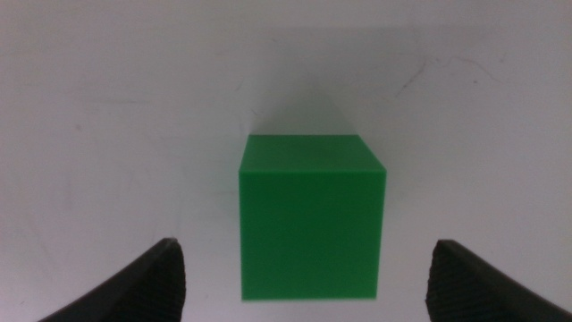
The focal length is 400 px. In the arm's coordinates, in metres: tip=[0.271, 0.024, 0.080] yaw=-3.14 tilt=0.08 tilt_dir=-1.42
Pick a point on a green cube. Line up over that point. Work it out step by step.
Green cube: at (311, 215)
Where the gripper would land: (306, 236)
Gap right in the image ≈ 0.002 m
Gap up in the image ≈ 0.008 m
Image right, in the arm's axes = (cos(yaw), sin(yaw)) = (cos(-3.14), sin(-3.14)) = (-1.000, -0.002)
Image up, in the arm's axes = (-sin(yaw), cos(yaw)) = (0.002, -1.000)
Move = gap right · image right + gap up · image up = 0.002 · (-1.000, -0.002) + 0.008 · (0.002, -1.000) = (-0.002, -0.008) m
Goal = tip + move = (0.271, 0.024) + (-0.002, -0.008) = (0.269, 0.016) m
Distance to move = √((-0.002)² + (-0.008)²) = 0.008 m
Lined up to begin with (within 0.02 m)? 0.008 < 0.02, so yes
